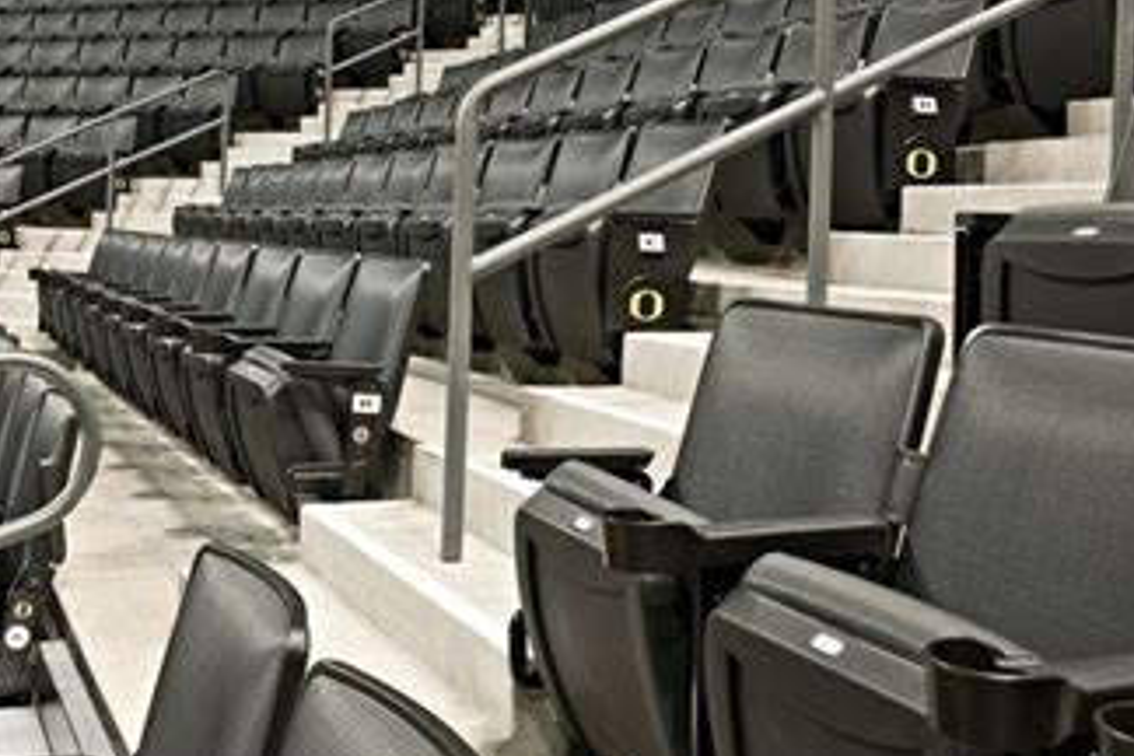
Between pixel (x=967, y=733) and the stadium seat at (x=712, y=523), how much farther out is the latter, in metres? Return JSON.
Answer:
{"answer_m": 0.63}
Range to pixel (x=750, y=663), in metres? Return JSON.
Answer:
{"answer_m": 3.20}
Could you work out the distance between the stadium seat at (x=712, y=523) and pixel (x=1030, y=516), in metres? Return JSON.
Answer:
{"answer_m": 0.46}
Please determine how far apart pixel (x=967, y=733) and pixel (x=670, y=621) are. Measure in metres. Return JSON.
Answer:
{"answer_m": 0.60}
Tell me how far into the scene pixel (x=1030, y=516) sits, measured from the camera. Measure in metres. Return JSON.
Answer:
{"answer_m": 3.28}
